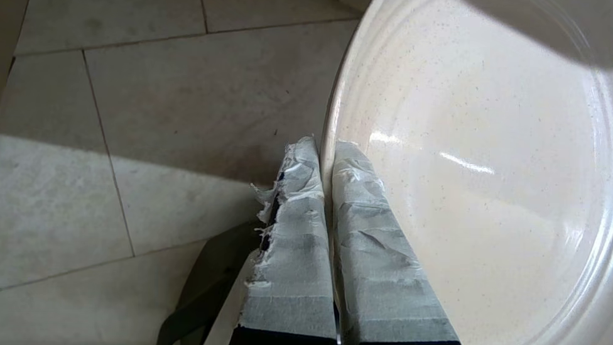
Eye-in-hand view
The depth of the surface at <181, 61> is 62.0 centimetres.
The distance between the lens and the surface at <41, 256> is 59.3 centimetres.
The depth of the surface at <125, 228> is 63.2 centimetres.
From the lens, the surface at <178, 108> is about 63.1 centimetres away.
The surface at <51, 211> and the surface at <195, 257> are 23.1 centimetres apart.
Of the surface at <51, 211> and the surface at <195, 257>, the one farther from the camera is the surface at <195, 257>.
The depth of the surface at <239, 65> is 65.2 centimetres.
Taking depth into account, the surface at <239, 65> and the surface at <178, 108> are 11.9 centimetres apart.
